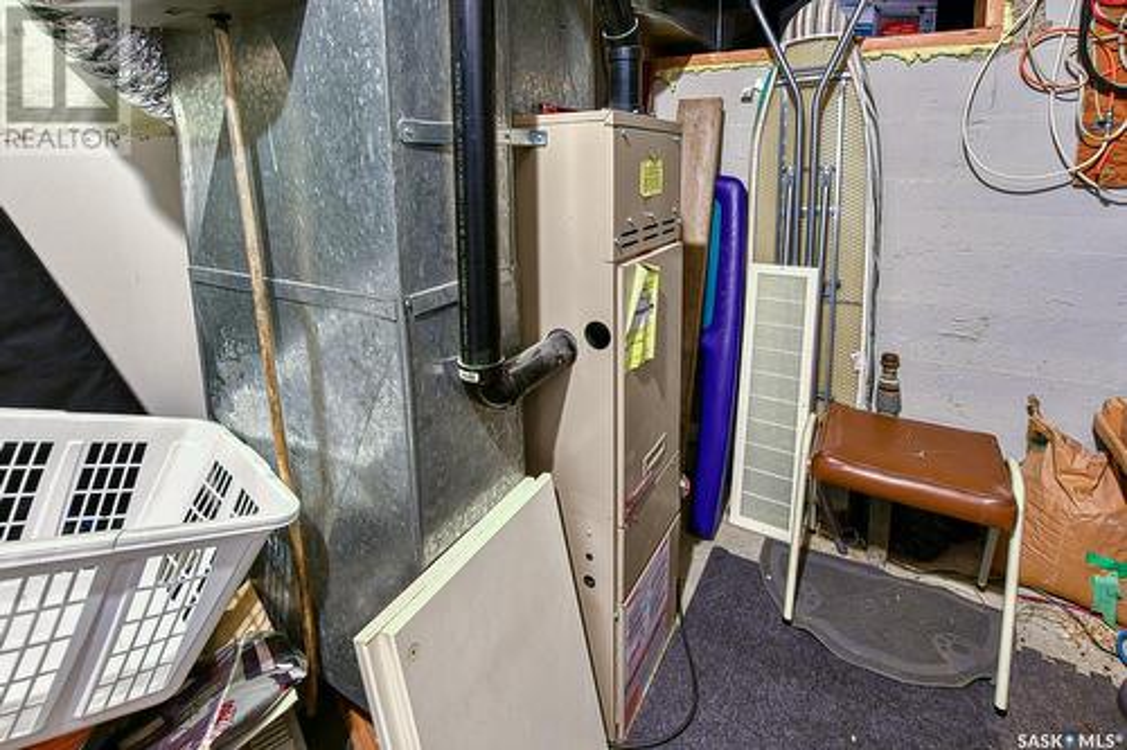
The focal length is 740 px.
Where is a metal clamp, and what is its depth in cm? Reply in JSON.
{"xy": [445, 134], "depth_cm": 136.7}
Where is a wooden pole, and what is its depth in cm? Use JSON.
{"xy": [269, 343], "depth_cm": 149.4}
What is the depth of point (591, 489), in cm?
178.5
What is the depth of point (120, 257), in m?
1.75
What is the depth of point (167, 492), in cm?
150.6
